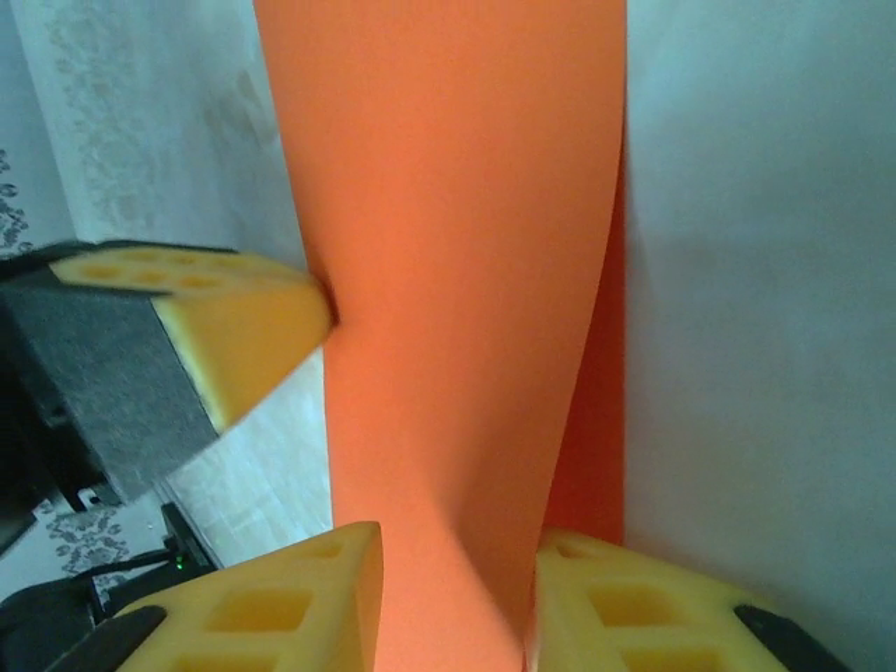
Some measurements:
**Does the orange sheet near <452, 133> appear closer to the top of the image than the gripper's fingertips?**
yep

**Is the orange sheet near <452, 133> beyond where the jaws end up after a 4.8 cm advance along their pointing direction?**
nope

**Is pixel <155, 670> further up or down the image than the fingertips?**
down

